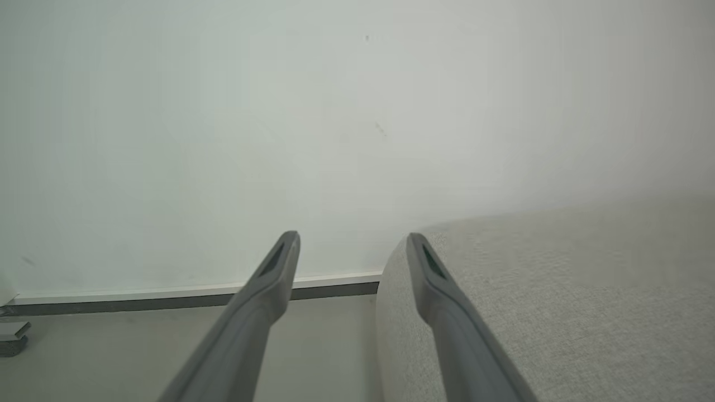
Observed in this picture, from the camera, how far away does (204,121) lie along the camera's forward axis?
516mm

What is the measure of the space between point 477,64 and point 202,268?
751 millimetres

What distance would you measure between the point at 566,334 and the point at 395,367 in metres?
0.16

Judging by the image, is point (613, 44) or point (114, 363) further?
point (114, 363)

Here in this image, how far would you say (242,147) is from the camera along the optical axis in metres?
0.54

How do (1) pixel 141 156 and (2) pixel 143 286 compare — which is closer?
(1) pixel 141 156

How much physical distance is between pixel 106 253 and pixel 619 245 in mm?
951

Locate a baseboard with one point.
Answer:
(139,296)

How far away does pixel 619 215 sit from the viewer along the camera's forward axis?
319mm

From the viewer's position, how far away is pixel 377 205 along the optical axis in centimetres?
61.8

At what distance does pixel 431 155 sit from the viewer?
567mm

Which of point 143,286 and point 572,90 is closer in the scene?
point 572,90

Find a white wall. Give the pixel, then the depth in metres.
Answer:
(279,111), 0.515 metres

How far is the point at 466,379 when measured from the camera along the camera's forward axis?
6.0cm

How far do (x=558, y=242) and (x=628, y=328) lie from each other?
115 millimetres

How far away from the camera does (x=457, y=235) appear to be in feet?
1.15

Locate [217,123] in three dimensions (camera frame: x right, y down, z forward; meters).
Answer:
(-0.267, -0.190, 0.520)

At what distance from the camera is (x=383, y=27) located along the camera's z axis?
457 millimetres

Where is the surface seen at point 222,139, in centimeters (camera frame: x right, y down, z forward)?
(-26.4, -16.4, 53.4)
